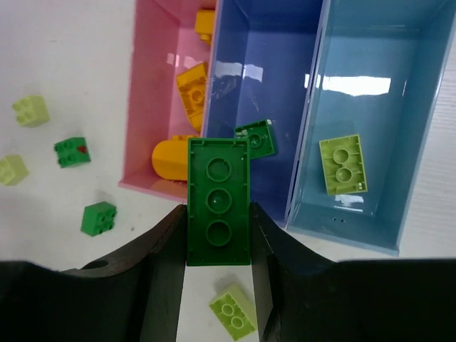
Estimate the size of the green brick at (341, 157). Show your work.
Real span: about 4.7 cm
Edges: (338, 137), (347, 193)
Span in the image = sqrt((347 - 338)^2 + (193 - 137)^2) = 57 px
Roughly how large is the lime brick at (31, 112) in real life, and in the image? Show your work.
Real span: about 3.7 cm
Edges: (26, 96), (35, 126)
Span in the image = sqrt((35 - 26)^2 + (126 - 96)^2) = 31 px
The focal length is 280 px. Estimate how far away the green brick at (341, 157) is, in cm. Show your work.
Depth = focal length * real span / span in the image = 280 * 4.7 / 57 = 23.1 cm
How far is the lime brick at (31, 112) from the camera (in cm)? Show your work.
Depth = focal length * real span / span in the image = 280 * 3.7 / 31 = 33.4 cm
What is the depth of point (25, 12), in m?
0.35
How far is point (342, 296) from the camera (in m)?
0.04
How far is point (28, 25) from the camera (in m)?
0.35
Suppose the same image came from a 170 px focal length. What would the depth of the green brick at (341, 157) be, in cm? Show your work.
Depth = focal length * real span / span in the image = 170 * 4.7 / 57 = 14.0 cm
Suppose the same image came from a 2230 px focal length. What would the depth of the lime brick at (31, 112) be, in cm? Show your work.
Depth = focal length * real span / span in the image = 2230 * 3.7 / 31 = 266.2 cm
